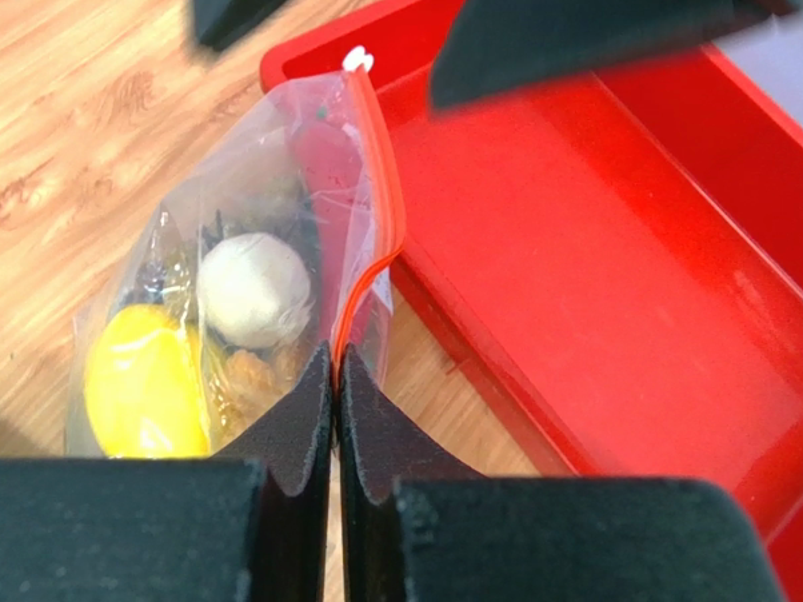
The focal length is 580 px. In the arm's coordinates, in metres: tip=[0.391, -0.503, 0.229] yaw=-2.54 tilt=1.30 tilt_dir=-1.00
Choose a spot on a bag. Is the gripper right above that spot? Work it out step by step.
Bag: at (191, 314)
Spot straight below the gripper: (298, 462)
Offset right in the image ≈ -0.050 m
Offset up in the image ≈ 0.037 m
Image right, in the arm's axes = (cos(yaw), sin(yaw)) = (cos(-2.54), sin(-2.54)) = (-0.824, -0.566)
Image up, in the arm's axes = (-sin(yaw), cos(yaw)) = (0.566, -0.824)
Move = offset right × image right + offset up × image up = -0.050 × (-0.824, -0.566) + 0.037 × (0.566, -0.824) = (0.062, -0.002) m
New position = tip + move = (0.391, -0.503) + (0.062, -0.002) = (0.453, -0.505) m
Length of the move = √(0.062² + (-0.002)²) = 0.062 m
Lined up (within 0.02 m)? 0.062 ≥ 0.02, so no
